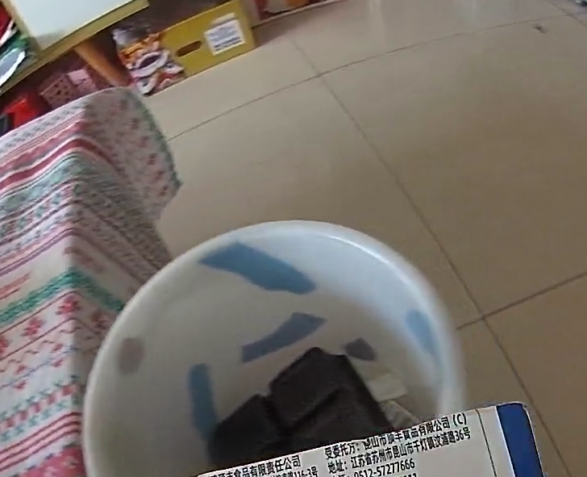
Input: Is distance camera to pixel (531, 212) smaller than 0.8 m?
Options: No | Yes
Output: Yes
Input: Is distance camera to pixel (363, 118) smaller than 0.6 m?
Options: Yes | No
Output: No
Input: Is distance camera to pixel (525, 360) smaller than 0.76 m?
Options: No | Yes
Output: Yes
Input: Is distance camera to pixel (385, 110) smaller than 0.35 m?
Options: Yes | No
Output: No
